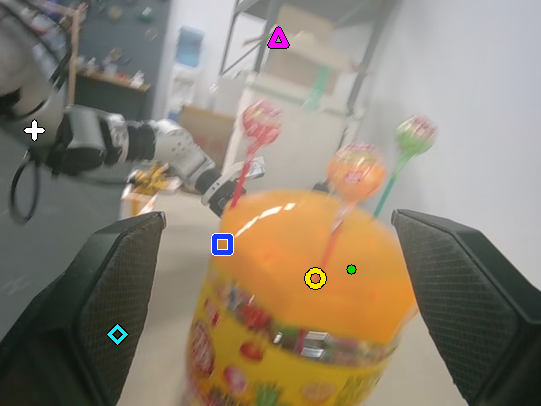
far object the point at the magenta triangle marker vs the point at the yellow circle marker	The point at the magenta triangle marker
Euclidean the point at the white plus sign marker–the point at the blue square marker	266 millimeters
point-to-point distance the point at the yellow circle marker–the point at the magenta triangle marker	1035 millimeters
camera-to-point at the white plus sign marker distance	333 millimeters
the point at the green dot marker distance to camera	176 millimeters
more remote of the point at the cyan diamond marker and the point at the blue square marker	The point at the blue square marker
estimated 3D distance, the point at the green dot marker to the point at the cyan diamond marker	131 millimeters
